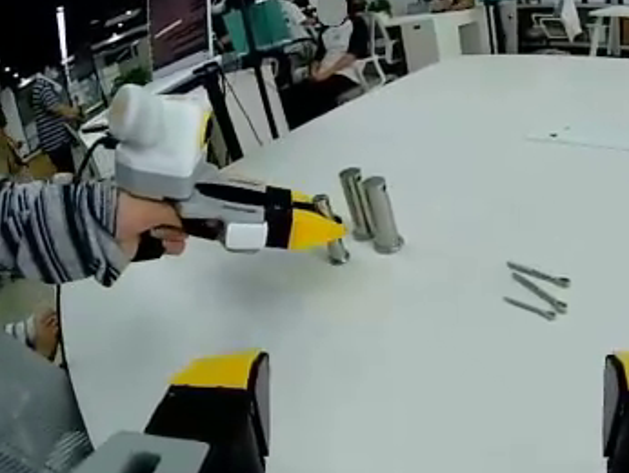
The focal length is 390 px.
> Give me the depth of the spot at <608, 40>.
approx. 3043 millimeters
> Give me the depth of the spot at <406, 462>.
approx. 173 millimeters
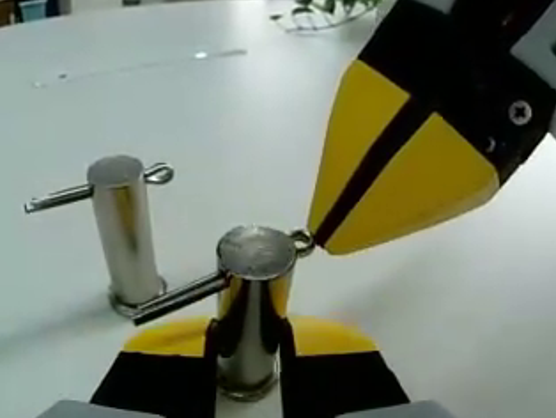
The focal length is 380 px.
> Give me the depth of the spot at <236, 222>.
approx. 200 millimeters
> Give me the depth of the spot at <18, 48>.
approx. 484 millimeters
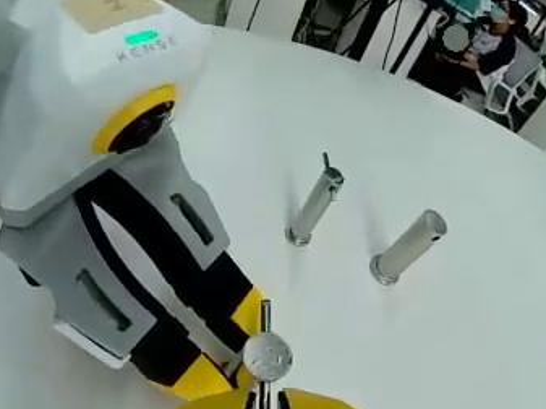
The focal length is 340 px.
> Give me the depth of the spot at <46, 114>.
approx. 59 millimeters
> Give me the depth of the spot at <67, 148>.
approx. 70 millimeters
